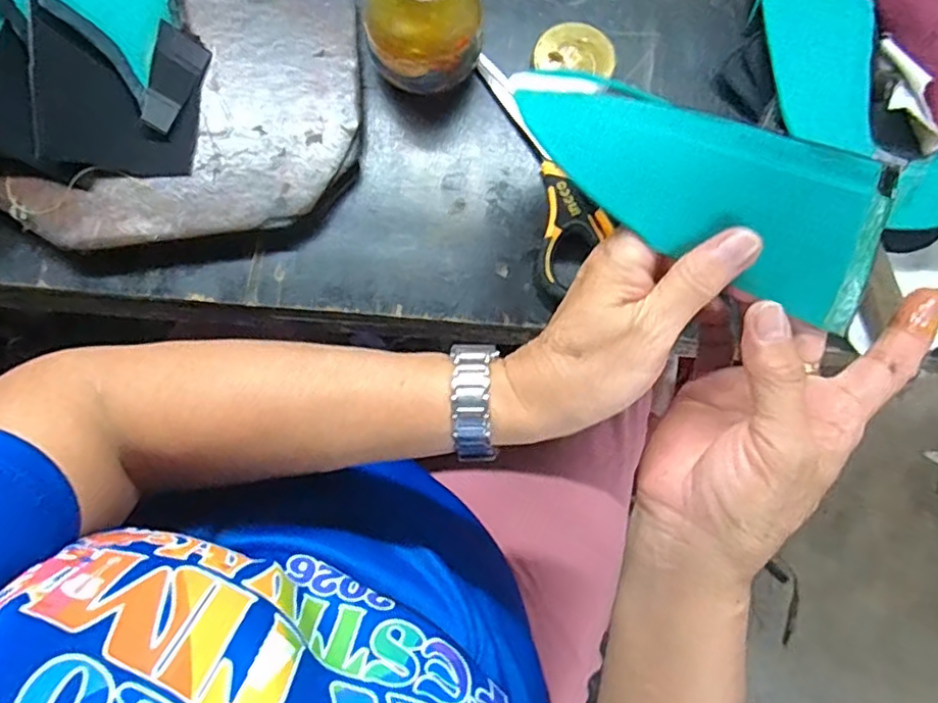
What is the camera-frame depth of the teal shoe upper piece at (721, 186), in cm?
27.0
